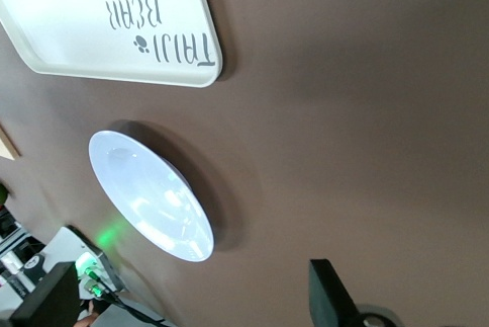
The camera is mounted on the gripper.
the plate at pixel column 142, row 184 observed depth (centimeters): 56
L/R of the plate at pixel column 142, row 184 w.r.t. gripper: left
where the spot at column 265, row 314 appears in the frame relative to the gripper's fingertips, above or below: below
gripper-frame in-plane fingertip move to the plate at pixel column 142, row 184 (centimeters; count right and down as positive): [-10, 7]
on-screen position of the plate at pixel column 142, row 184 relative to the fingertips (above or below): above
